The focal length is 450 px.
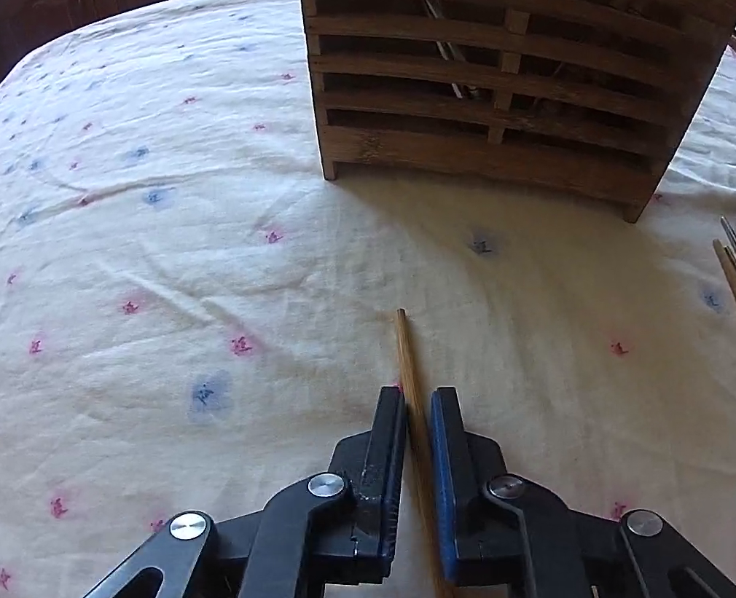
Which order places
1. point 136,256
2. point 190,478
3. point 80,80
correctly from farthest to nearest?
point 80,80
point 136,256
point 190,478

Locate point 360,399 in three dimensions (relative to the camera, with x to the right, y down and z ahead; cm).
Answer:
(-0.3, 2.9, 12.9)

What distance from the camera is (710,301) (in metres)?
0.14

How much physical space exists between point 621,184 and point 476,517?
0.15m

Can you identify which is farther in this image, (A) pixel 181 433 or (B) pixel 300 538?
(A) pixel 181 433

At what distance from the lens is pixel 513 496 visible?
7.1 cm

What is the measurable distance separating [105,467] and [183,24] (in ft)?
1.13

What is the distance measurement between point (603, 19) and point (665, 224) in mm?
103

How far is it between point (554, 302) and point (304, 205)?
10.1cm

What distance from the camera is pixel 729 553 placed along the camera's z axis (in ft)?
0.30

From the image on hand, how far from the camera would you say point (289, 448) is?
12.1 centimetres

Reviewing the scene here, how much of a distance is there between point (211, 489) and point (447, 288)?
0.324 ft

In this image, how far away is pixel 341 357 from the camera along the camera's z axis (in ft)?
0.45

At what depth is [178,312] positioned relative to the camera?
0.15 meters

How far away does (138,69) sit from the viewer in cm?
26.0

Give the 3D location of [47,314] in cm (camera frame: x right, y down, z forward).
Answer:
(-12.8, 0.7, 14.6)

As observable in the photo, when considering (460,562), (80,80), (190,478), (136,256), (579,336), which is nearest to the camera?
(460,562)

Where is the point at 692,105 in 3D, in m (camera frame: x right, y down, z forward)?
(0.115, -0.070, 0.119)

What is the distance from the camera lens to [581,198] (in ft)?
0.58

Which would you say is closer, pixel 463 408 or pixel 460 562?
pixel 460 562

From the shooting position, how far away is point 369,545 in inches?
2.60

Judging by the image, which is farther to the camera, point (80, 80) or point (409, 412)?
point (80, 80)

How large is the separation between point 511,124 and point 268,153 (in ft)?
0.35
